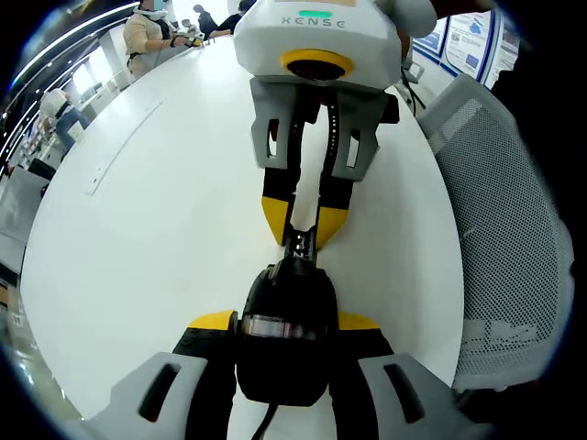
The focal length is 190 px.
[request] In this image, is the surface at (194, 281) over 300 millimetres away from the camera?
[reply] No.
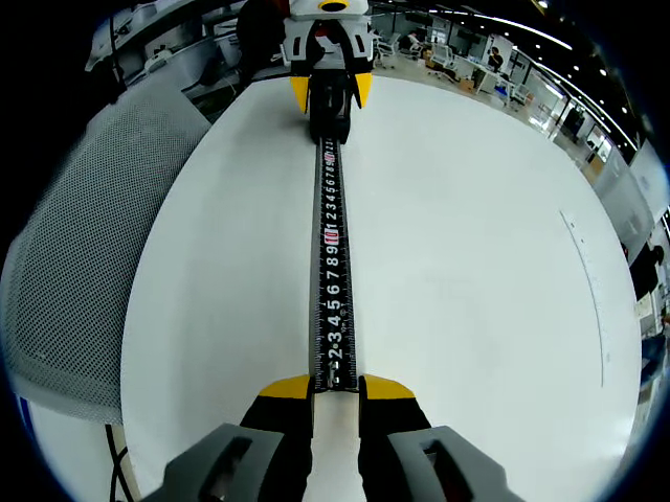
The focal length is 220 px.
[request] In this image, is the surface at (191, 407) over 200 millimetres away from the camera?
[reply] No.
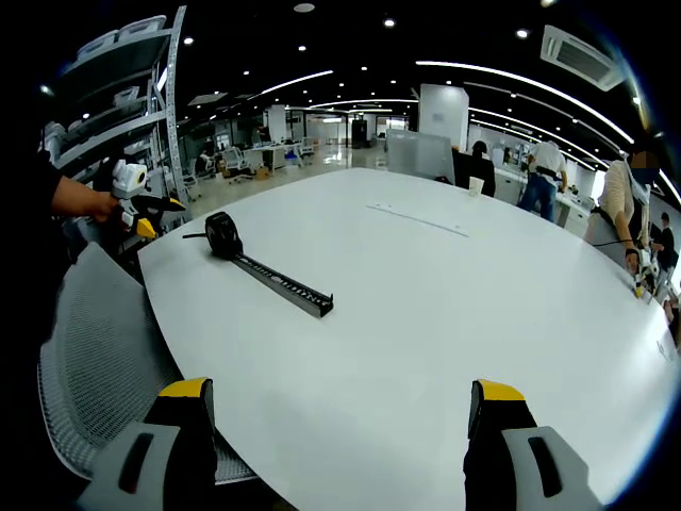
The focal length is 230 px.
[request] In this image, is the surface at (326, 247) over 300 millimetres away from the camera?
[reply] Yes.
